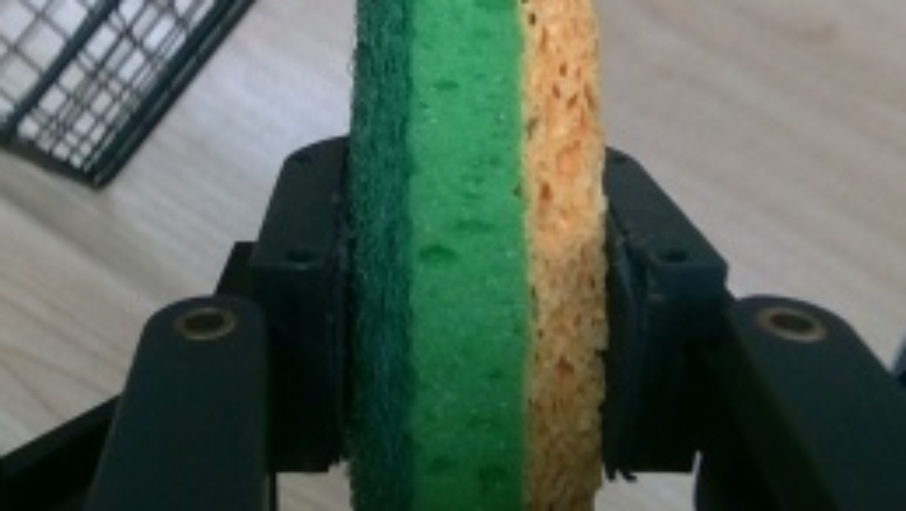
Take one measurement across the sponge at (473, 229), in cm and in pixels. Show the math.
Actual size ~ 2.5 cm
Edge pixels: (355, 229), (599, 229)
Apparent size = 599 - 355 = 244 px
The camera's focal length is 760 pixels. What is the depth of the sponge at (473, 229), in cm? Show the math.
Depth = focal length * actual size / apparent size = 760 * 2.5 / 244 = 7.8 cm
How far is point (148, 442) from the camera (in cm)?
5.7
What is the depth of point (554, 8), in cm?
8.2
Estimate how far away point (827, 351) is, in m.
0.07
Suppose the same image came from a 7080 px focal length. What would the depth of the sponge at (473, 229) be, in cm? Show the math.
Depth = focal length * actual size / apparent size = 7080 * 2.5 / 244 = 72.5 cm
